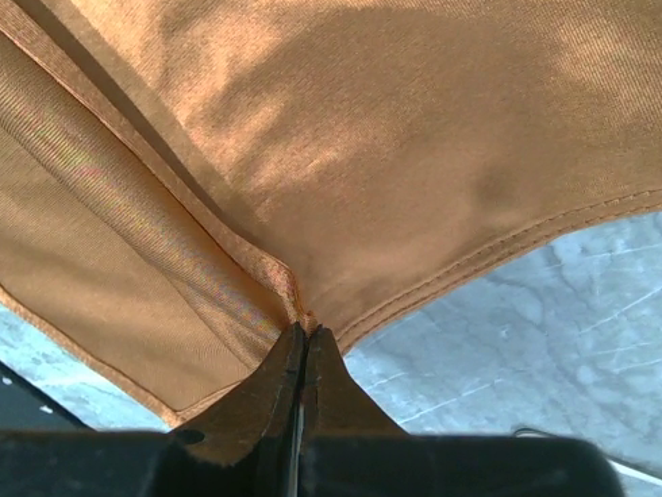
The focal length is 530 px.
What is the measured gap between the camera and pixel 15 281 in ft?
0.609

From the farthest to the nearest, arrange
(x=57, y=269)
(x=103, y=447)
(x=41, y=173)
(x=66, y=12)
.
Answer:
(x=57, y=269) > (x=41, y=173) > (x=66, y=12) > (x=103, y=447)

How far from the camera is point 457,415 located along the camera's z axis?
20.4 centimetres

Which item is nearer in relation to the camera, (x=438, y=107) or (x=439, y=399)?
(x=438, y=107)

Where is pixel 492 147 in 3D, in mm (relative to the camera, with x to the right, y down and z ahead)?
(43, -27, 142)

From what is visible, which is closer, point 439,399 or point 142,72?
point 142,72

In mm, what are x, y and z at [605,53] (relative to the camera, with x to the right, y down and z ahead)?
(65, -46, 127)

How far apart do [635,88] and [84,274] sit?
17.3 cm

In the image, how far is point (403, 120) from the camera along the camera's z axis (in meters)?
0.141

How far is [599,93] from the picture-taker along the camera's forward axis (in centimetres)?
13.2

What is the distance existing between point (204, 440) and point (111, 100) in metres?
0.109

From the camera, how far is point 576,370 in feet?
0.608

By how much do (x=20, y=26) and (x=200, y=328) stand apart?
0.347ft

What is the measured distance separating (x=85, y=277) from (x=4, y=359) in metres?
0.066

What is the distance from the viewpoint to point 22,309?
0.192 m

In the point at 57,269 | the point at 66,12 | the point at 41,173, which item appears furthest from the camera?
the point at 57,269

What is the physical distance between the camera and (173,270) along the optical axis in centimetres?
17.1

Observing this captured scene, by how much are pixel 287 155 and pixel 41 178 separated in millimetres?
77

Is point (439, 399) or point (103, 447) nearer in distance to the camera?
point (103, 447)

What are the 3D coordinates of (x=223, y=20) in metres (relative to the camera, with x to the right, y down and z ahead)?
(-0.026, -0.055, 0.132)

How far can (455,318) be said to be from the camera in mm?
177

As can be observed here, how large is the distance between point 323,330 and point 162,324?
0.259 feet

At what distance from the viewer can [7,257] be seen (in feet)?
0.591
